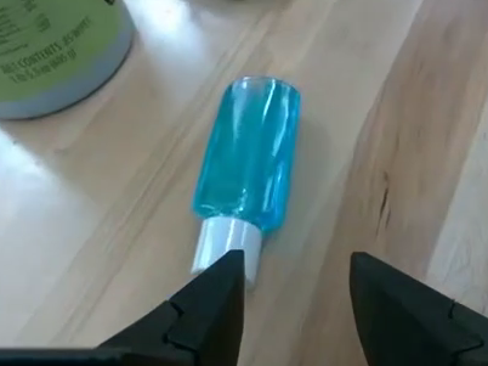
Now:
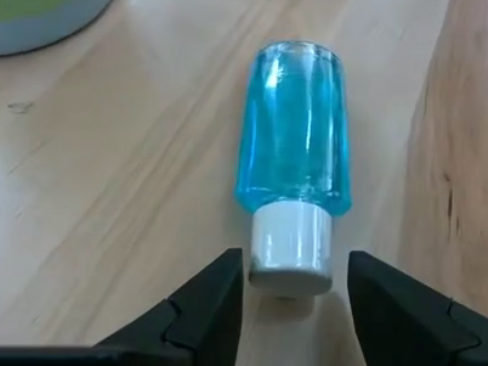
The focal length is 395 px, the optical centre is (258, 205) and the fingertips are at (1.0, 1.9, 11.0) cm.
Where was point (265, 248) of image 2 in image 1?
[202, 257]
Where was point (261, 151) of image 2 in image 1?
[212, 174]
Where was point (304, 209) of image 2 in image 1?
[234, 225]
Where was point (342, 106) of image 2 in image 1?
[292, 126]
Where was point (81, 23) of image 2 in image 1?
[106, 77]
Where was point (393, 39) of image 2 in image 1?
[360, 47]
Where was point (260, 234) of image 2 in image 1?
[202, 246]
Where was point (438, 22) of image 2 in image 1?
[407, 24]
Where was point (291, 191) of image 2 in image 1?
[229, 209]
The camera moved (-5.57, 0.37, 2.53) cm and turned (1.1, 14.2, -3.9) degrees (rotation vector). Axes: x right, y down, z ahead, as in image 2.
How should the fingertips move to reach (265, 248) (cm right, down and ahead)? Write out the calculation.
In image 1: (202, 257)
Lens distortion: small
Corrected for the turn = (202, 257) rotated by (-1.1, -14.2, 3.9) degrees = (92, 261)
Parallax in x = 92 - 265 = -173 px
Pixels from centre = 92 - 258 = -166 px
Depth = (focal length × move right - pixels from centre × move ahead) / parallax = (395 × (-5.57) - (-166) × 2.53) / (-173) = (-2200.15 - (-419.98)) / (-173) = -1780.17 / (-173) = 10.3 cm
Right of the camera = (x - centre x) × depth / focal length = (265 - 258) × 10.3 / 395 = 0.2 cm
Down from the camera = (y - centre y) × depth / focal length = (248 - 205) × 10.3 / 395 = 1.1 cm
Offset = (right, down, depth) - fingertips = (0.2, 1.1, 10.3) - (1.0, 1.9, 11.0) = (-0.8, -0.8, -0.7) cm
Between the fingers? yes
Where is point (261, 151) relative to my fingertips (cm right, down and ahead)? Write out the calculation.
In image 1: (212, 174)
Lens distortion: small
Corrected for the turn = (212, 174) rotated by (-1.1, -14.2, 3.9) degrees = (110, 173)
Parallax in x = 110 - 261 = -151 px
Pixels from centre = 110 - 258 = -148 px
Depth = (focal length × move right - pixels from centre × move ahead) / parallax = (395 × (-5.57) - (-148) × 2.53) / (-151) = (-2200.15 - (-374.44)) / (-151) = -1825.71 / (-151) = 12.1 cm
Right of the camera = (x - centre x) × depth / focal length = (261 - 258) × 12.1 / 395 = 0.1 cm
Down from the camera = (y - centre y) × depth / focal length = (151 - 205) × 12.1 / 395 = -1.7 cm
Offset = (right, down, depth) - fingertips = (0.1, -1.7, 12.1) - (1.0, 1.9, 11.0) = (-0.9, -3.6, 1.1) cm
Between the fingers? no
